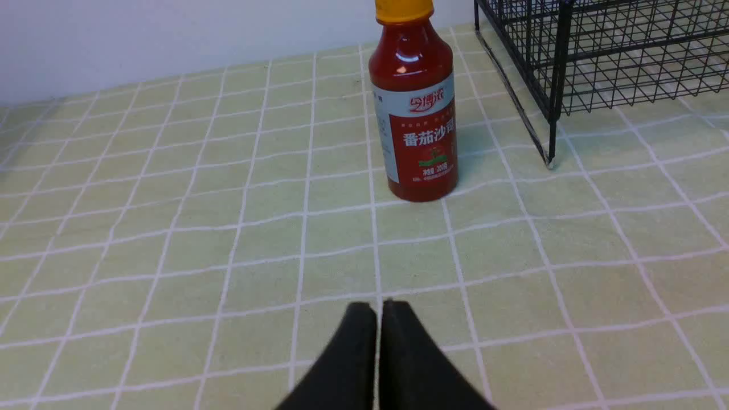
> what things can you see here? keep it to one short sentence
a red sauce bottle, a black wire mesh thing, a checked surface and a dark gripper.
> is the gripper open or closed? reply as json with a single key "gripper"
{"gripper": "closed"}
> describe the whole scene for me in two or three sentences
a red bottle with chinese writing on its label stands on a pale surface with a grid of white lines. to its right, at the top of the view, is part of a black wire mesh object. the dark tip of a gripper pokes in from the bottom, with nothing right in front of it.
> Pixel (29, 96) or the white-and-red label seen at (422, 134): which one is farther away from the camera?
Pixel (29, 96) is further.
